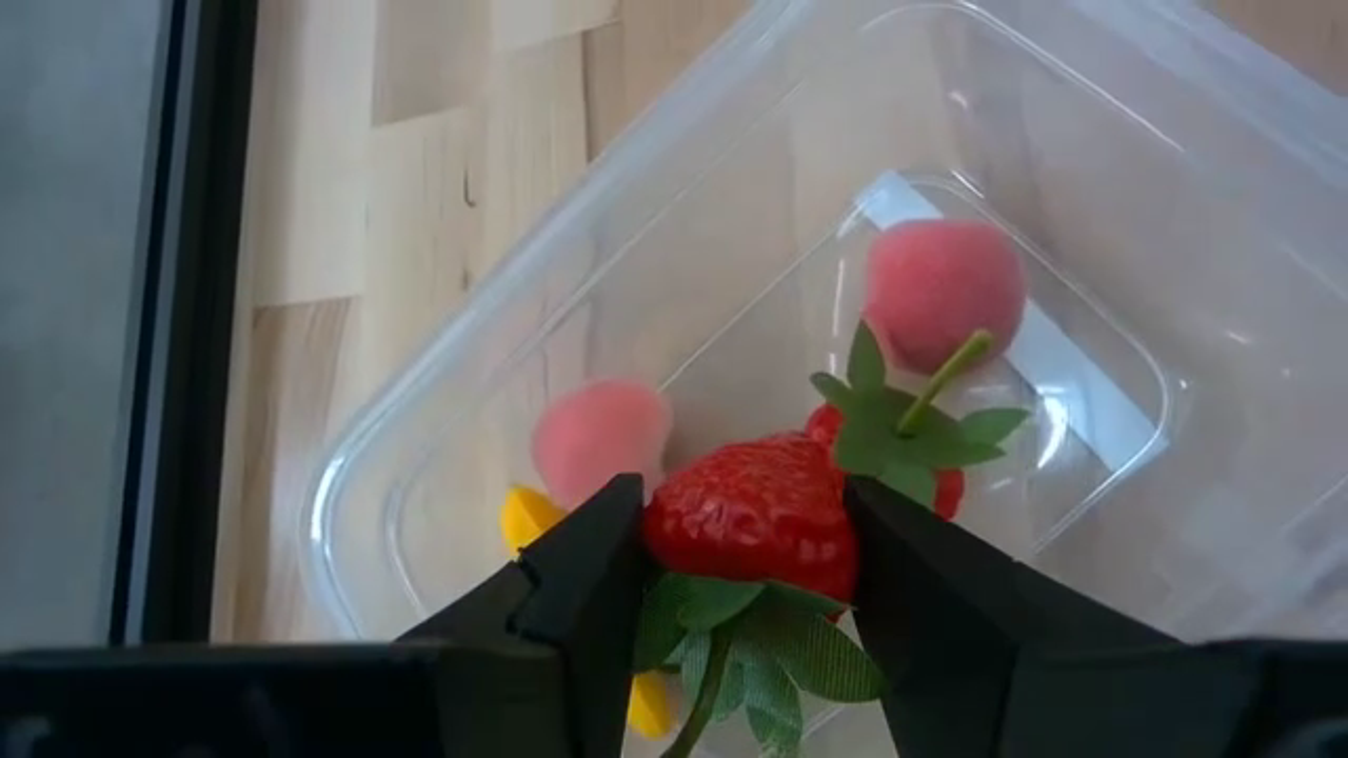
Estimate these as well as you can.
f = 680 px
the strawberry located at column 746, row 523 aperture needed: 2.6 cm
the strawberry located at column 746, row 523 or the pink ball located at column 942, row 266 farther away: the pink ball
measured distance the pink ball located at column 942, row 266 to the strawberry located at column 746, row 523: 6.9 cm
